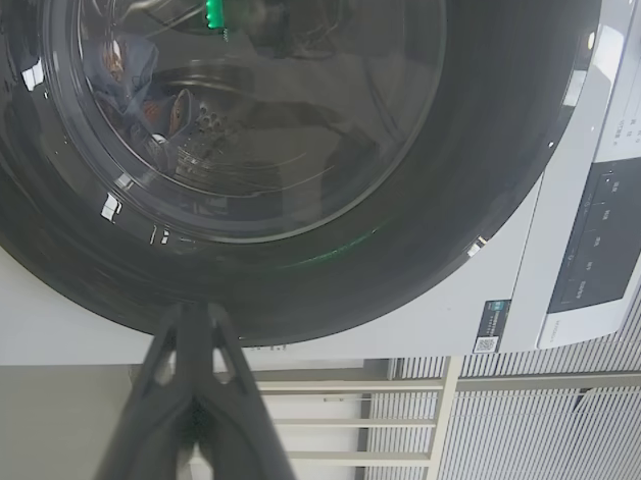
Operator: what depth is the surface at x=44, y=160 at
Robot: 37.1 centimetres
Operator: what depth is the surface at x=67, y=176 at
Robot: 38.7 centimetres
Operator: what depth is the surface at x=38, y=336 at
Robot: 48.3 centimetres
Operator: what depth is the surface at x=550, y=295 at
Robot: 52.6 centimetres
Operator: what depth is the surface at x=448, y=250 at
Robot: 43.8 centimetres
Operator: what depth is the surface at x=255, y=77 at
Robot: 43.6 centimetres
